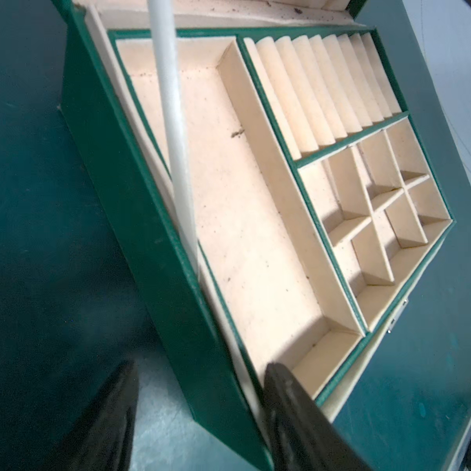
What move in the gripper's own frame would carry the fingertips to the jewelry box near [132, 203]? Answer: 2.7 centimetres to the left; 5.1 centimetres up; 3.0 centimetres forward
